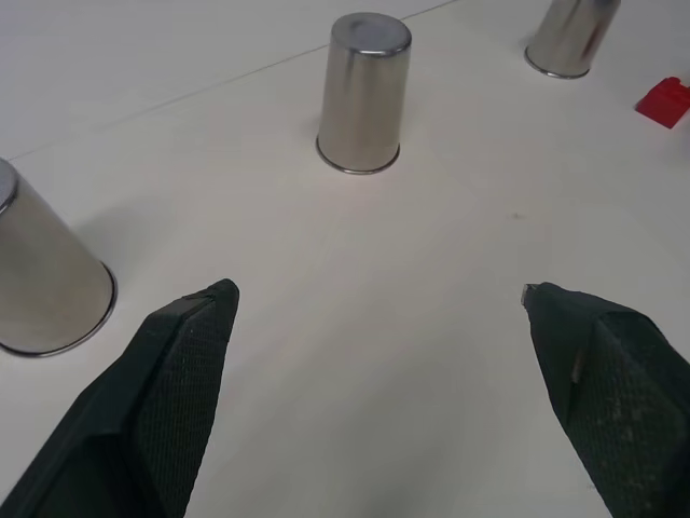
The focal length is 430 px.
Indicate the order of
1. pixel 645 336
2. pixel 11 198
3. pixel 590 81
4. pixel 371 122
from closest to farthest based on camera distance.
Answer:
pixel 645 336 < pixel 11 198 < pixel 371 122 < pixel 590 81

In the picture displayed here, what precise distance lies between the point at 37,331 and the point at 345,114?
19.6cm

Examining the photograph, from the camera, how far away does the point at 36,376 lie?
197 millimetres

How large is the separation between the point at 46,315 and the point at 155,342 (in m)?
0.16

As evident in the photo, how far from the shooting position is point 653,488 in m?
0.06

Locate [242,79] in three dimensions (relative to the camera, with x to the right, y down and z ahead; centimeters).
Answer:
(-7.9, -14.0, 32.5)

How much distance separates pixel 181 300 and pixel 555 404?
7.8cm

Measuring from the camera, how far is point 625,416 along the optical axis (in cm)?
6.5

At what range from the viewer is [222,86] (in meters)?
0.32

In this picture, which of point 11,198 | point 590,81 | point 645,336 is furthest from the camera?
point 590,81

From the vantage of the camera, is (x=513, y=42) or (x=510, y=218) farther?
(x=513, y=42)

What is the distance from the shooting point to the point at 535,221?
0.26 metres

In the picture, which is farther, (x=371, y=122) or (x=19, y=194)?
(x=371, y=122)

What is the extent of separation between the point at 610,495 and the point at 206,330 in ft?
0.25

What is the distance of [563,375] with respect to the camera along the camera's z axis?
3.23 inches

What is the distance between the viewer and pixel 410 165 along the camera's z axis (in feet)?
0.94

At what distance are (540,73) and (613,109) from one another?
6.7cm

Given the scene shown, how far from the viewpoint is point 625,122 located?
332 millimetres

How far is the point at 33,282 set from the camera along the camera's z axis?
0.18m

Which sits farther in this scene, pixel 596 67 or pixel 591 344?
pixel 596 67

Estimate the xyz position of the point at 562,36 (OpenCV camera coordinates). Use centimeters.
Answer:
(17.9, -18.5, 34.6)

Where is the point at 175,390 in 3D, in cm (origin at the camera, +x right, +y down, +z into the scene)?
(-2.7, 2.1, 6.7)
